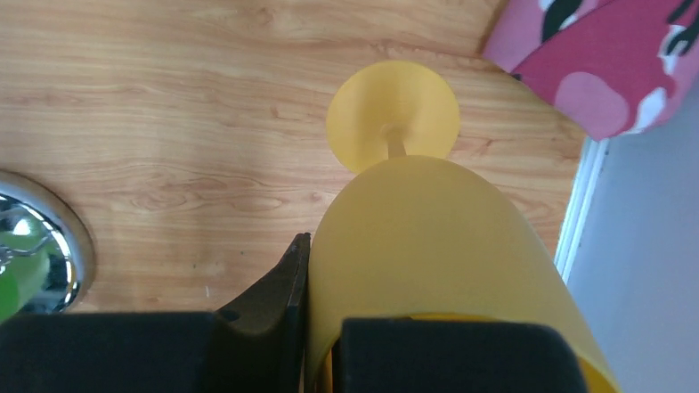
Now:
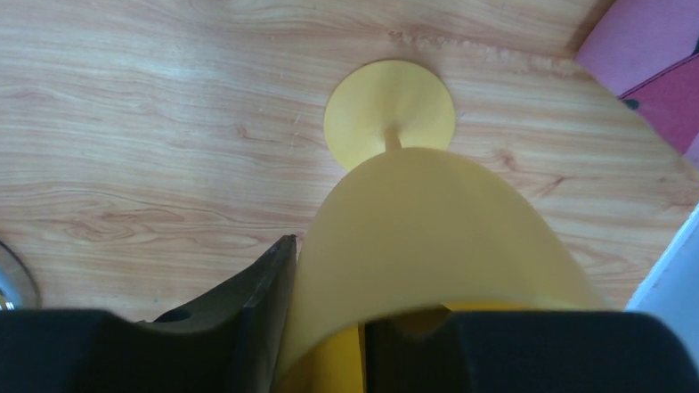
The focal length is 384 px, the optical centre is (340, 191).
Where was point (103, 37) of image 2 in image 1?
[188, 49]
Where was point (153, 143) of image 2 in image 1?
[211, 124]
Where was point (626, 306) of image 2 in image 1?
[556, 247]
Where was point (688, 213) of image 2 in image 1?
[577, 164]
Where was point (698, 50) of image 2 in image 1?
[543, 41]
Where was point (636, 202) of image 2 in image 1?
[542, 157]
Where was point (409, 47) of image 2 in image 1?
[383, 53]
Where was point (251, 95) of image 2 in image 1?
[283, 87]
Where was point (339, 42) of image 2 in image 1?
[340, 50]
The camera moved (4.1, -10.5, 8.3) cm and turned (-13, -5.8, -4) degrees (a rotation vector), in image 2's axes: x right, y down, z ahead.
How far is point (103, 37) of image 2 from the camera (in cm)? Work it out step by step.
Match in image 1: (188, 49)
Lens distortion: small
Corrected for the turn = (188, 49) rotated by (13, 5.8, 4) degrees = (230, -64)
Shift in x = 230 - 103 = 127 px
Pixels from centre = 230 - 340 = -110 px
Depth = (focal length * move right - pixels from centre * move ahead) / shift = (384 * 4.1 - (-110) * 8.3) / 127 = (1574.4 - (-913)) / 127 = 2487.4 / 127 = 19.6 cm
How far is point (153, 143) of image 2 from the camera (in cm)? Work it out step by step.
Match in image 1: (211, 124)
Lens distortion: small
Corrected for the turn = (211, 124) rotated by (13, 5.8, 4) degrees = (254, 24)
Shift in y = 24 - 143 = -119 px
Pixels from centre = 24 - 191 = -167 px
Depth = (focal length * move down - pixels from centre * move ahead) / shift = (384 * (-10.5) - (-167) * 8.3) / (-119) = (-4032 - (-1386.1)) / (-119) = -2645.9 / (-119) = 22.2 cm
